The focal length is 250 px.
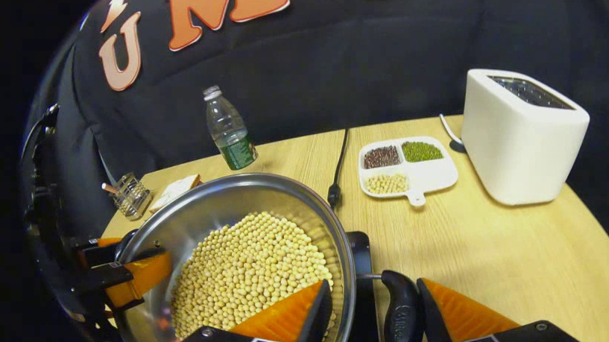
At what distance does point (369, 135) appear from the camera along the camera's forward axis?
496mm

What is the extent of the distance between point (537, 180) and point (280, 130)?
23.81 inches

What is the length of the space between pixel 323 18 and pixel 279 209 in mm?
478

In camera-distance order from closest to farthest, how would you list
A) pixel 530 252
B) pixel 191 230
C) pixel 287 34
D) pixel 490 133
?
pixel 530 252 < pixel 490 133 < pixel 191 230 < pixel 287 34

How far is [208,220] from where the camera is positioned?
291 millimetres

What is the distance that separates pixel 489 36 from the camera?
36.3 cm

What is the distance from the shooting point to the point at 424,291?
0.383ft

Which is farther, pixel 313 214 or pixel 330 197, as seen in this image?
pixel 330 197

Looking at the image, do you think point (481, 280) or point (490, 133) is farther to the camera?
point (490, 133)

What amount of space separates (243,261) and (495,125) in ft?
1.13

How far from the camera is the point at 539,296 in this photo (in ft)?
0.38

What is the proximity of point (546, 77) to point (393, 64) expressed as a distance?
0.48 m

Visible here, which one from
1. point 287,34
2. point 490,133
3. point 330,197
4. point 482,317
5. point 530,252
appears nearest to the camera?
point 482,317

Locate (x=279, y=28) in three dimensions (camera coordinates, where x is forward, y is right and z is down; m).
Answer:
(0.467, -0.085, -0.374)

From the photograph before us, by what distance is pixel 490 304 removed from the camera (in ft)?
0.47

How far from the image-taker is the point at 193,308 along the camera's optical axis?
0.20 metres

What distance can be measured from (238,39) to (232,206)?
465mm

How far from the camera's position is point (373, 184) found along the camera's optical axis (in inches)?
13.62

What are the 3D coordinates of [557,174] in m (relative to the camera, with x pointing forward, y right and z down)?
(0.167, 0.302, 0.001)

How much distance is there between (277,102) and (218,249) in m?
0.46

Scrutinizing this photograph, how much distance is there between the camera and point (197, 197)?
0.933 ft

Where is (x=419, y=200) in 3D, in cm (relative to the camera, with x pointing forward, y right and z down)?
(27.9, 14.6, 4.4)

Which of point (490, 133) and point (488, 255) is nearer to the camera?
point (488, 255)
